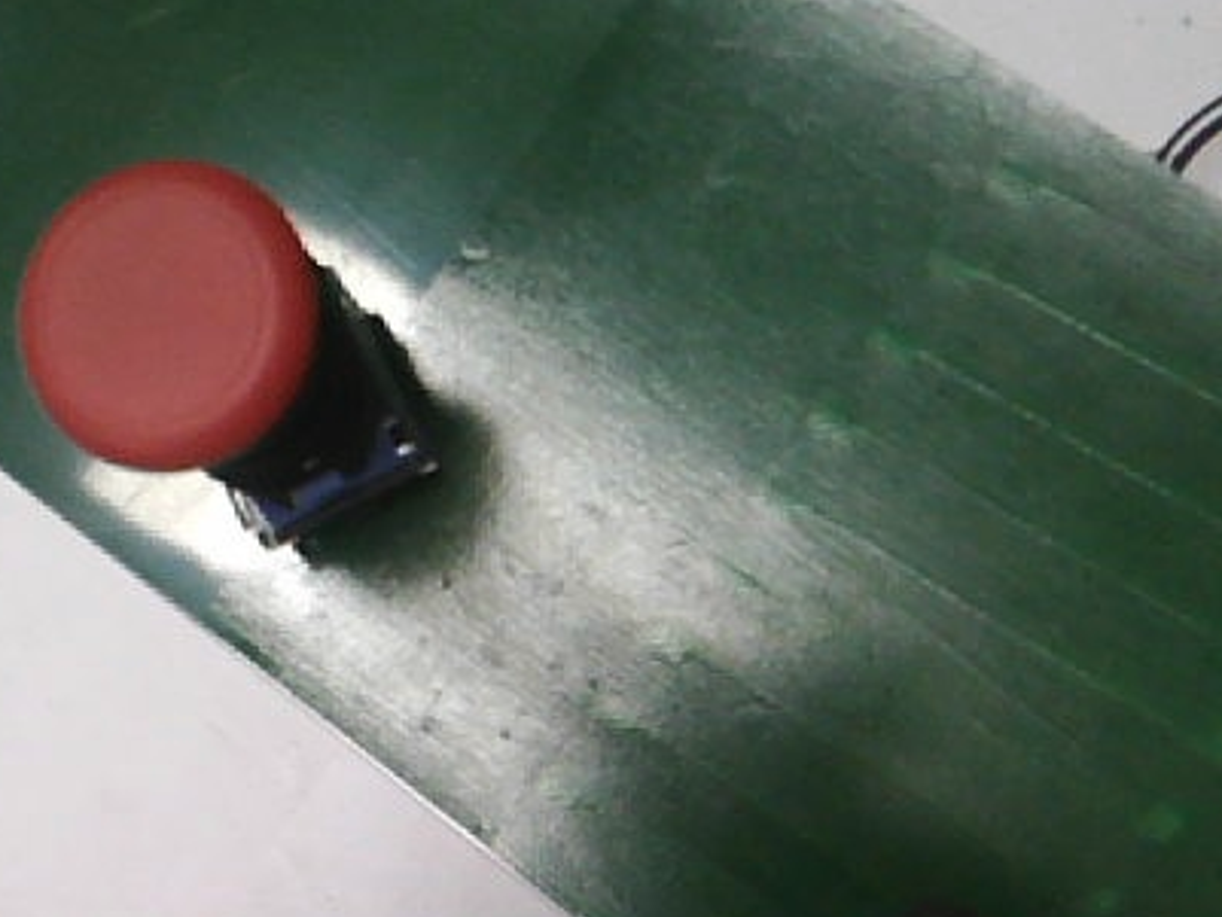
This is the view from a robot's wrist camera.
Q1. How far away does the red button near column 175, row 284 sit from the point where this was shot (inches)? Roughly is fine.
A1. That's 6 inches.

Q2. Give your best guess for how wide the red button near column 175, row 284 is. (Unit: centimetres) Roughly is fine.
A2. Best guess: 3 centimetres.

